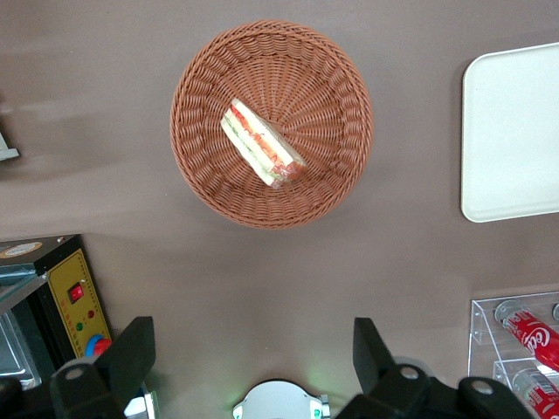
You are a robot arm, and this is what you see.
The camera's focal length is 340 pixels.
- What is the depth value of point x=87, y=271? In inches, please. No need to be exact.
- About 24 in.
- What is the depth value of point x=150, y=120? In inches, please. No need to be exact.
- About 21 in.
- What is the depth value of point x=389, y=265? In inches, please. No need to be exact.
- About 24 in.
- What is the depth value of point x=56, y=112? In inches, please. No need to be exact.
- About 21 in.
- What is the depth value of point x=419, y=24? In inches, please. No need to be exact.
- About 19 in.
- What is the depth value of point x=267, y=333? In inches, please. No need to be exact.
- About 26 in.
